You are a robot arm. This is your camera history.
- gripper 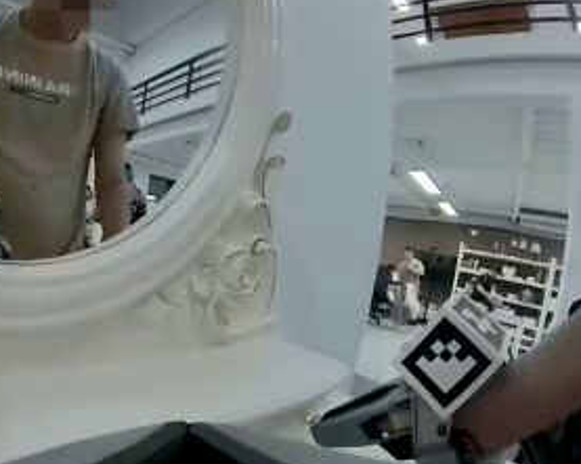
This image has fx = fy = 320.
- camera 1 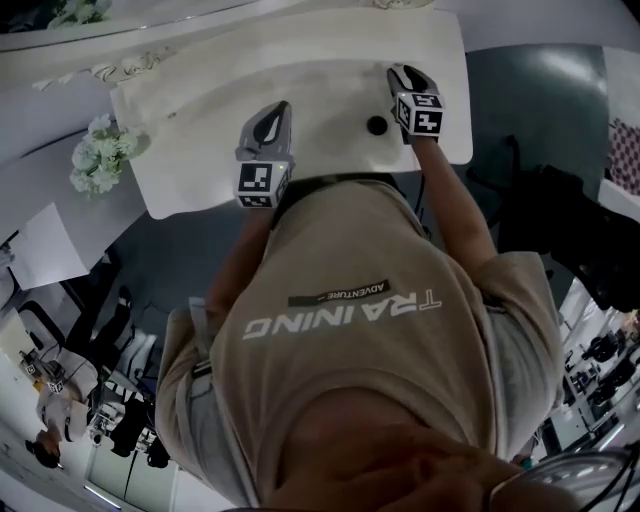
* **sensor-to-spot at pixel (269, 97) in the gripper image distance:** 411 mm
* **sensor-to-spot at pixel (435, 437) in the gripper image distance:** 241 mm
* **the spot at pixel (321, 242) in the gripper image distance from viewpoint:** 623 mm
